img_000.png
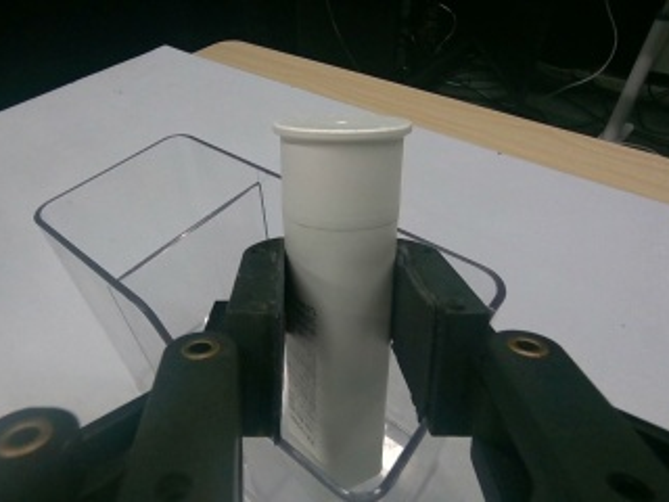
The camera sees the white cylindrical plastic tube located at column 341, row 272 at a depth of 9.2cm.
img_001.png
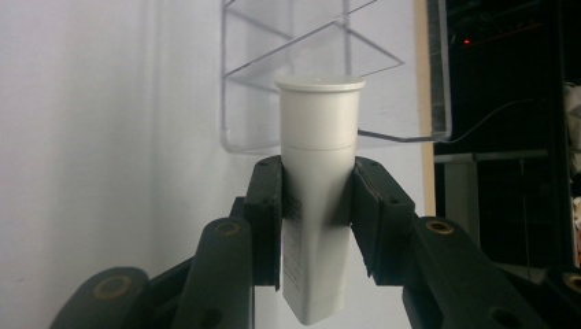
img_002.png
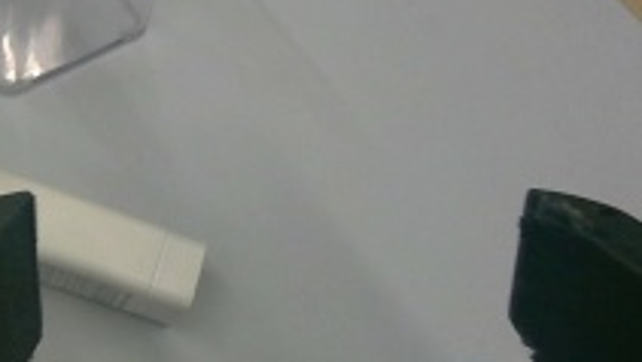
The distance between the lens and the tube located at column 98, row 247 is 15.7cm.
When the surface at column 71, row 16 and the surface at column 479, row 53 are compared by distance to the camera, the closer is the surface at column 71, row 16.
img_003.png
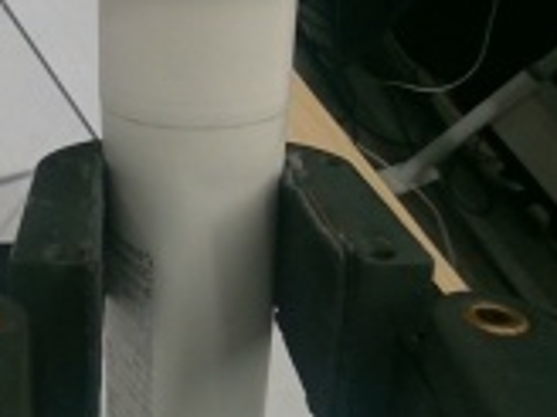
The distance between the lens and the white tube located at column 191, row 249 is 9.3cm.
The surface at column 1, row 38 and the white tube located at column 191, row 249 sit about 12.2cm from each other.
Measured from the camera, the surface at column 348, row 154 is 49.2cm away.
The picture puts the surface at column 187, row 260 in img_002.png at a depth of 16.6cm.
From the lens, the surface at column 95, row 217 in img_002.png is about 15.9cm away.
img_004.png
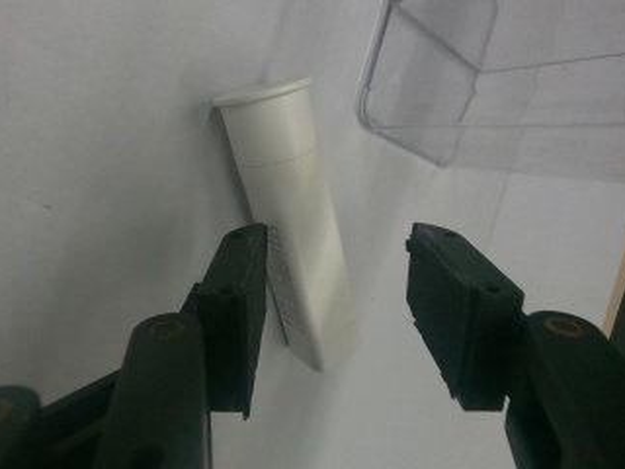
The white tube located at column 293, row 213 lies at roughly 11.5cm from the camera.
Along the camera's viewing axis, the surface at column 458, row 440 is 23.2cm out.
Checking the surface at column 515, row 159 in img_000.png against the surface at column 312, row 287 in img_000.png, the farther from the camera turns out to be the surface at column 515, row 159 in img_000.png.
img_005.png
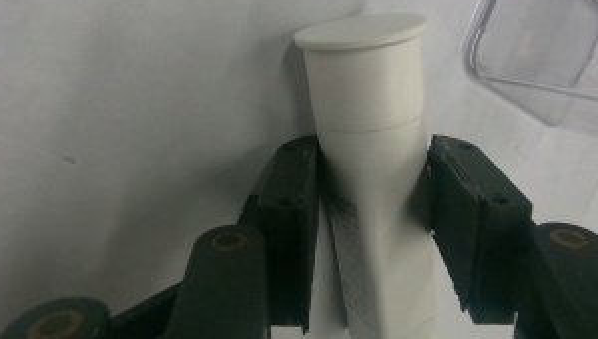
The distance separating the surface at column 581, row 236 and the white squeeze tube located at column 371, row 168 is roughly 3.6cm.
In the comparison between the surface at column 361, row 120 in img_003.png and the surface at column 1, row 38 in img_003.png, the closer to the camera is the surface at column 1, row 38 in img_003.png.
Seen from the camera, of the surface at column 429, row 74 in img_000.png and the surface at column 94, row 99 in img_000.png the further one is the surface at column 429, row 74 in img_000.png.
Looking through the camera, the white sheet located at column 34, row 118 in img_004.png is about 9.6cm away.
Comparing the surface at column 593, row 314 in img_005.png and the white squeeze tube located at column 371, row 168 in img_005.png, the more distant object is the white squeeze tube located at column 371, row 168 in img_005.png.
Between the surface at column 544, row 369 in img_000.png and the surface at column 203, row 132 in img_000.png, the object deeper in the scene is the surface at column 203, row 132 in img_000.png.
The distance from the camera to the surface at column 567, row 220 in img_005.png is 17.1cm.
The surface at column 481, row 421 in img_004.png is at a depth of 24.1cm.
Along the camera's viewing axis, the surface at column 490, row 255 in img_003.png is 192.8cm out.
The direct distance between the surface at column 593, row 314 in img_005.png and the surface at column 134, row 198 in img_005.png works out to 8.2cm.
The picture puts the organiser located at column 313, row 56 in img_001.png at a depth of 23.6cm.
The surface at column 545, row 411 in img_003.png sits 6.3cm from the camera.
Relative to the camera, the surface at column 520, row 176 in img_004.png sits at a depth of 22.0cm.
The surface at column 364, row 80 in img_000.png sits 47.5cm from the camera.
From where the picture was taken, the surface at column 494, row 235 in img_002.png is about 24.6cm away.
